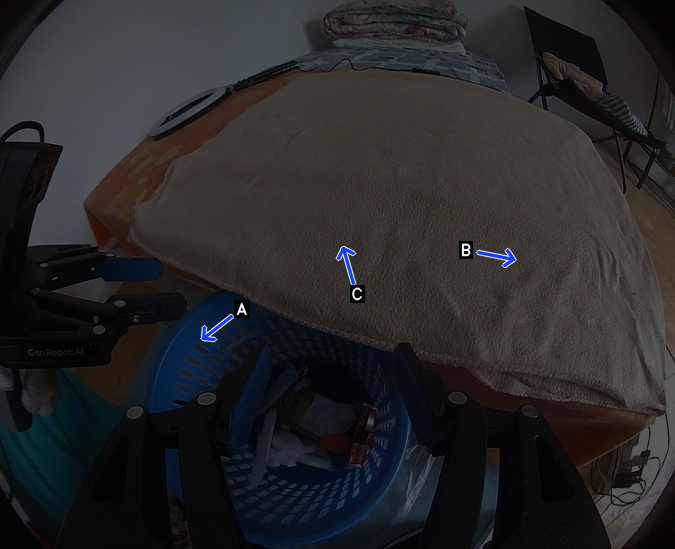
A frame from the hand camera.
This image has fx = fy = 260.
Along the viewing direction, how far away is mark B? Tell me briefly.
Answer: The z-distance from the camera to mark B is 15.9 centimetres.
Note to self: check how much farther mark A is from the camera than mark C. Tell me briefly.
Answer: Along the optical axis, mark A is offset behind mark C by 7.8 centimetres.
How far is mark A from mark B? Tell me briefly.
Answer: From mark A to mark B it is 31.1 centimetres.
